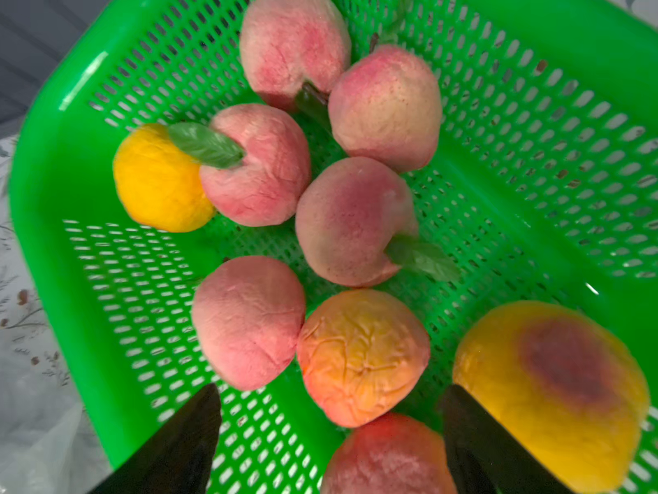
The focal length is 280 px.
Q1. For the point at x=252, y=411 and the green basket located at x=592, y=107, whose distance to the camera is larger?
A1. The point at x=252, y=411.

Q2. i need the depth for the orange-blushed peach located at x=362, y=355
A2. About 0.127 meters.

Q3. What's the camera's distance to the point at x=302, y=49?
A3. About 0.163 meters.

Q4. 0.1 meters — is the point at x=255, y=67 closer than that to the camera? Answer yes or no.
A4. No.

